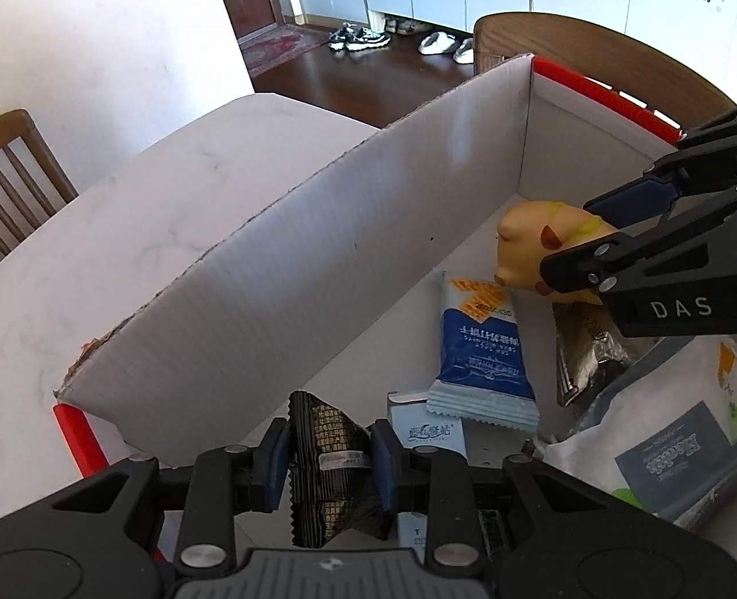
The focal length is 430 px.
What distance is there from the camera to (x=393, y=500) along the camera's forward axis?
0.313 ft

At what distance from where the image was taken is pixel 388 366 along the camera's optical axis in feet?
0.73

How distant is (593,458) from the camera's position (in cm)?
13.3

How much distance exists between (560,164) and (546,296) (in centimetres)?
9.4

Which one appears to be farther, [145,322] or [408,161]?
[408,161]

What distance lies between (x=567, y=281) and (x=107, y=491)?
176 mm

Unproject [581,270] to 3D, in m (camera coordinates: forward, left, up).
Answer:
(0.154, -0.084, 0.012)

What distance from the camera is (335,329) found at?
21.7 centimetres

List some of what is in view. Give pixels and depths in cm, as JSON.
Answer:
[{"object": "black snack packet", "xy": [332, 455], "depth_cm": 13.1}, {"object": "pig", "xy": [537, 248], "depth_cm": 18.5}, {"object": "silver foil pack", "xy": [585, 346], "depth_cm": 17.7}, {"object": "white cardboard box", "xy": [335, 219], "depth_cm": 17.3}, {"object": "blue snack packet", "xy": [482, 357], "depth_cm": 18.5}, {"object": "white bag", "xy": [680, 443], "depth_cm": 12.5}]

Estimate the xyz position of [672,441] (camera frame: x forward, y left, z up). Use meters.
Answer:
(0.127, -0.118, -0.051)

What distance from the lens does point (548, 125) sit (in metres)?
0.22

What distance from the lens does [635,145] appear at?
0.18m

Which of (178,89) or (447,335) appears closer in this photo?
(447,335)

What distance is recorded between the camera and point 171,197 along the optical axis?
333 millimetres

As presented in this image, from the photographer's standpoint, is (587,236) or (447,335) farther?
(447,335)

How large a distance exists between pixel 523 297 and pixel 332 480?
0.16 metres

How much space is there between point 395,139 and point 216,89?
1072mm

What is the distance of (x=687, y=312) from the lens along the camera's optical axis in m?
0.09
